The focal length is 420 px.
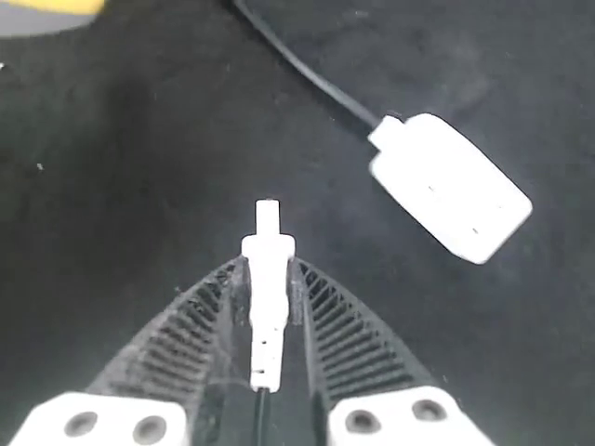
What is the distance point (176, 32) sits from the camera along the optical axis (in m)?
0.154

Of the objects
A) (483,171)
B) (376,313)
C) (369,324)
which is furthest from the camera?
(376,313)

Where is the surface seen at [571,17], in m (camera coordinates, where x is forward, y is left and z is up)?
(0.164, -0.109, 0.078)

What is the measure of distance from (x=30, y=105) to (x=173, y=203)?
6.1 cm

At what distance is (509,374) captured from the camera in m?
0.178

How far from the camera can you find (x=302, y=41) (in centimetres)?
15.7

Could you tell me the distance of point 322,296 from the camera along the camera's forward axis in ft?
0.363

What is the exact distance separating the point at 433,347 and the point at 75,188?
0.507 ft

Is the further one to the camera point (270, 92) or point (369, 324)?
point (270, 92)

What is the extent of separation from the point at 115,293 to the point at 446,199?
0.129 meters

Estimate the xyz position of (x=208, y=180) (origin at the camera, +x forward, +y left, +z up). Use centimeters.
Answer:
(16.1, 3.2, 1.4)

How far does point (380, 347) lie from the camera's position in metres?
0.093

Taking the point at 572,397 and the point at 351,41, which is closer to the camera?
the point at 351,41

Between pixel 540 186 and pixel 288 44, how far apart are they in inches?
4.50

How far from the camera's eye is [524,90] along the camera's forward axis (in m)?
0.166

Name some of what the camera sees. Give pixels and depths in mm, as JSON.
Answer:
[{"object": "white outlet socket", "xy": [451, 185], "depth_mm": 149}, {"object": "white two-prong plug", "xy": [264, 307], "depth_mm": 120}]

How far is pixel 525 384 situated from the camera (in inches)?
7.05

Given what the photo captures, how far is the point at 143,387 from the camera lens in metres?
0.081
